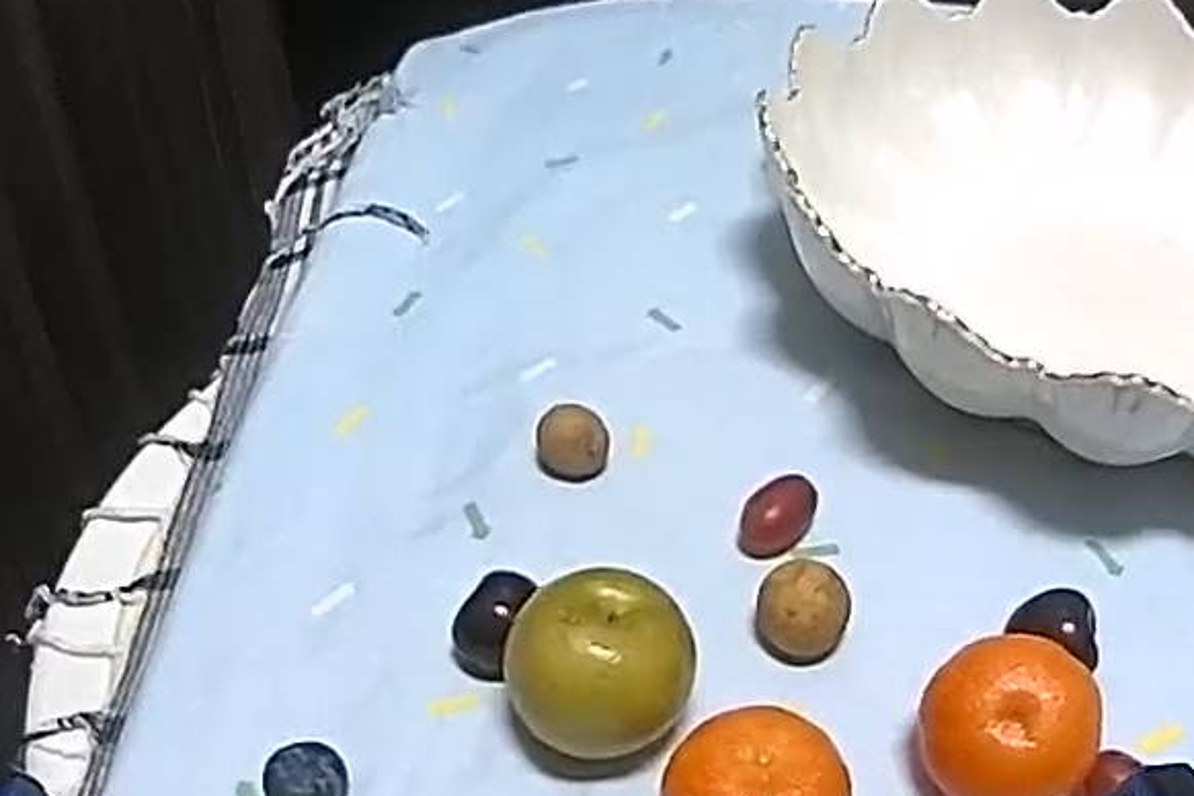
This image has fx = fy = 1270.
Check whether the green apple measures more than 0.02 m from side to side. yes
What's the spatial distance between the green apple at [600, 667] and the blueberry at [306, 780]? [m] 0.080
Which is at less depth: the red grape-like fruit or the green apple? green apple
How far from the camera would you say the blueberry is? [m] 0.305
